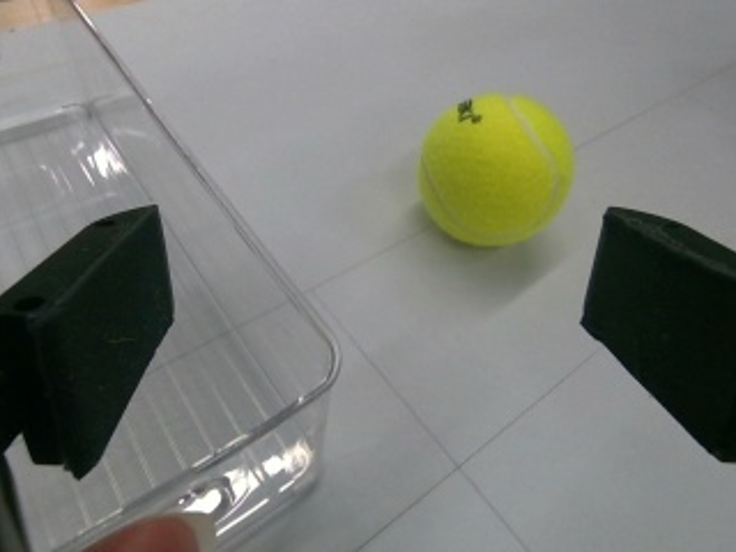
Can you tell me whether the surface at [231, 60] or the tennis ball is closer to the camera? -> The tennis ball.
Has the surface at [350, 143] got more than 60cm of space between it and the camera? Answer yes or no. -> No.
What distance separates the surface at [359, 504] from the camera? I need it in centimeters. -> 16.1cm.
